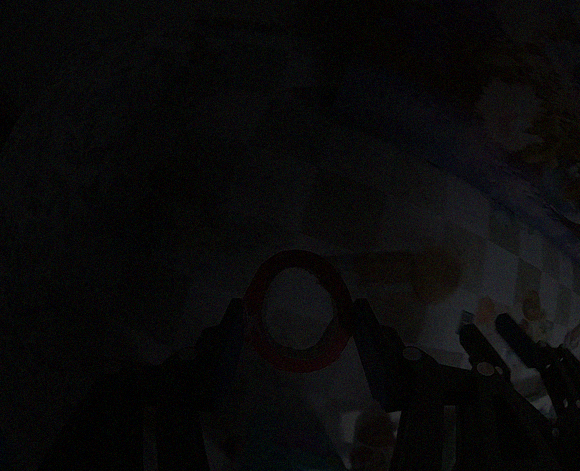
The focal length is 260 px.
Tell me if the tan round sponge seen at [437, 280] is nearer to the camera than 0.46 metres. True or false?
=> True.
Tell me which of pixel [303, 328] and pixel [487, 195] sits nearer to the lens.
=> Pixel [303, 328].
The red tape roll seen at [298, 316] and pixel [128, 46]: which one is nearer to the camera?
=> The red tape roll seen at [298, 316].
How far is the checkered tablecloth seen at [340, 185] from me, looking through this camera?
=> Approx. 0.221 metres.
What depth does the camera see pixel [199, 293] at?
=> Approx. 0.193 metres.
